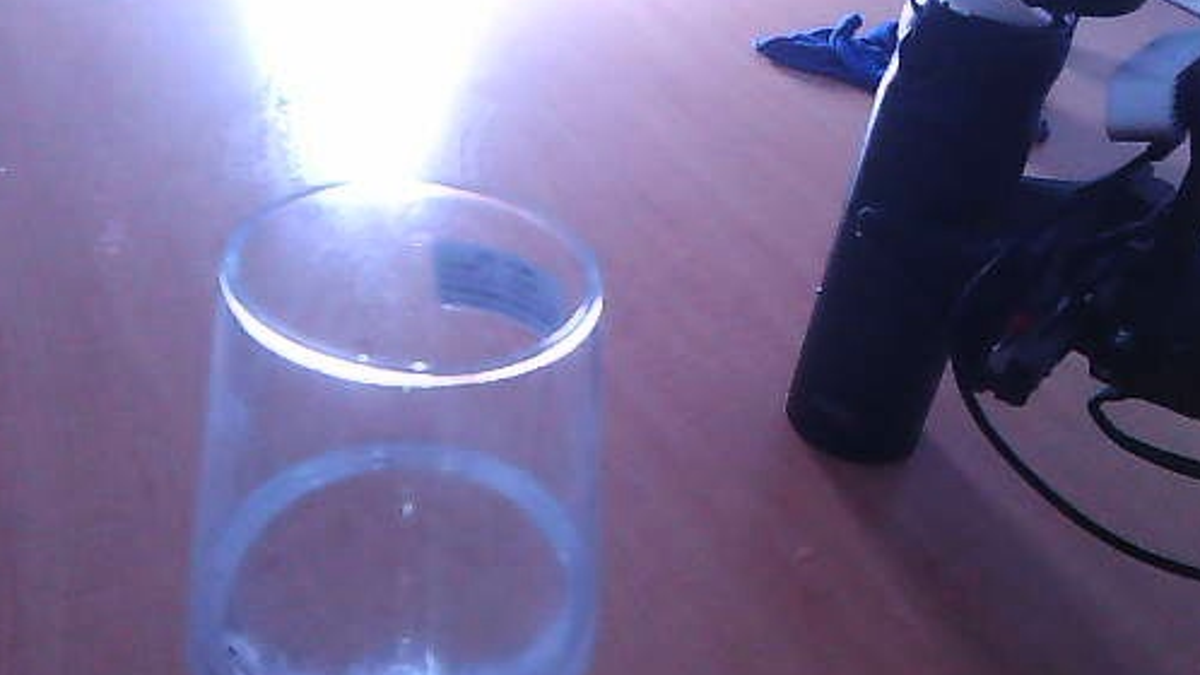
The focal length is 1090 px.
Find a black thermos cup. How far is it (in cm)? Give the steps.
Pixel: (967, 80)
Opposite edges: (848, 203), (991, 248)
Size in the image = √((991 − 848)² + (248 − 203)²) = 150 px
Physical size ≈ 5.8 cm
Distance = focal length × physical size ÷ size in the image = 1090 × 5.8 ÷ 150 = 42.1 cm
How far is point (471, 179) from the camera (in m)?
0.656
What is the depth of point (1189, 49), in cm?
36.1
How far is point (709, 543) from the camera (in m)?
0.440
